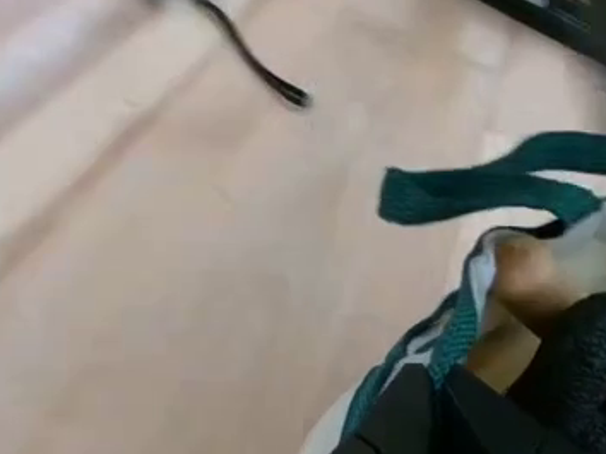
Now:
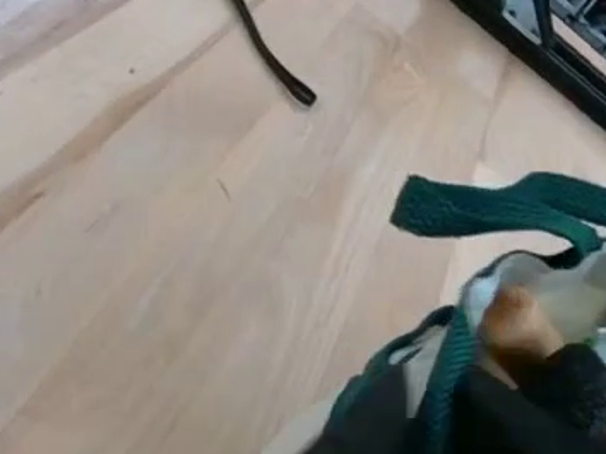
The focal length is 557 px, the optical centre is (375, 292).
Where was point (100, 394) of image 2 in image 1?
[118, 392]
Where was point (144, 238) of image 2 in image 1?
[151, 250]
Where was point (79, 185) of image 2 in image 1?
[89, 211]
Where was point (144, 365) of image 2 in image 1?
[158, 363]
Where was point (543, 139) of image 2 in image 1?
[559, 100]
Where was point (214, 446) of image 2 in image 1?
[229, 430]
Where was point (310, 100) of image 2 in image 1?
[303, 100]
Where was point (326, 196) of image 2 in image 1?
[326, 188]
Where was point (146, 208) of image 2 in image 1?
[151, 222]
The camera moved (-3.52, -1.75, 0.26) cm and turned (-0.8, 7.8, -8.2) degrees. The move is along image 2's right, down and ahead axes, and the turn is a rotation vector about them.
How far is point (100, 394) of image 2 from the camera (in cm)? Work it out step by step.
Match in image 1: (118, 392)
Lens distortion: small
Corrected for the turn = (118, 392) rotated by (0.8, -7.8, 8.2) degrees = (8, 345)
Disparity in x = 8 - 100 = -92 px
Pixels from centre = 8 - 375 = -367 px
Depth = (focal length * move right - pixels from centre * move ahead) / disparity = (557 * (-3.52) - (-367) * 0.26) / (-92) = (-1960.64 - (-95.42)) / (-92) = -1865.22 / (-92) = 20.3 cm
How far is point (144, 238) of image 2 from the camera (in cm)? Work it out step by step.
Match in image 1: (151, 250)
Lens distortion: small
Corrected for the turn = (151, 250) rotated by (0.8, -7.8, 8.2) degrees = (67, 200)
Disparity in x = 67 - 144 = -77 px
Pixels from centre = 67 - 375 = -308 px
Depth = (focal length * move right - pixels from centre * move ahead) / disparity = (557 * (-3.52) - (-308) * 0.26) / (-77) = (-1960.64 - (-80.08)) / (-77) = -1880.56 / (-77) = 24.4 cm
